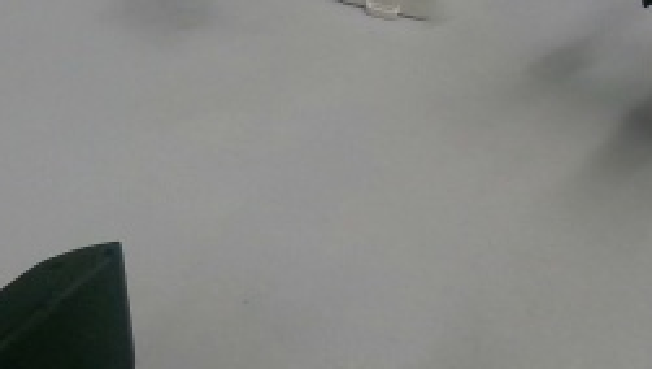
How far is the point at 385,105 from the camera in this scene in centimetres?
30.2

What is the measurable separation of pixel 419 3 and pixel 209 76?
0.166m

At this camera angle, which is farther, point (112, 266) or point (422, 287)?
point (422, 287)

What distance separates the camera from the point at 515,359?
192 millimetres

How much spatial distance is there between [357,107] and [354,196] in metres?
0.068

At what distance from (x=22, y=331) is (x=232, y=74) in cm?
24.3

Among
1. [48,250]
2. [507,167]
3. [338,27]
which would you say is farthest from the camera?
[338,27]

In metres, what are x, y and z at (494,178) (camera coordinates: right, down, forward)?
(0.082, -0.003, 0.271)

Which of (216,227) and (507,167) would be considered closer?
(216,227)

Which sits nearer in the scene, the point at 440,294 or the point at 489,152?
the point at 440,294

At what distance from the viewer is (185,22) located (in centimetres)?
33.0

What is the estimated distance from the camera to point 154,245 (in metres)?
0.205

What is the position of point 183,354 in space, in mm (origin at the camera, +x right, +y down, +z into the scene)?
(-44, 53, 174)

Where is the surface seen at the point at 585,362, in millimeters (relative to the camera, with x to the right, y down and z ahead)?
(95, 65, 196)

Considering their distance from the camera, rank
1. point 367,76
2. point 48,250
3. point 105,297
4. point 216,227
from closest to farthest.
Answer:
point 105,297
point 48,250
point 216,227
point 367,76

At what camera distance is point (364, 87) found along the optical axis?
0.312 metres

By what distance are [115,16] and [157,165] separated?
0.419 feet

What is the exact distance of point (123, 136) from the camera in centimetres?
24.7

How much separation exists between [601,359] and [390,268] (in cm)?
8.4

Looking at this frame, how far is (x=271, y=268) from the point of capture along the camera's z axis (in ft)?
0.674

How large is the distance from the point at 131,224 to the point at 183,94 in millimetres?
88

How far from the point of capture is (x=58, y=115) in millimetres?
250

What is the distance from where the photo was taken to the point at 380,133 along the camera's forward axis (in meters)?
0.281
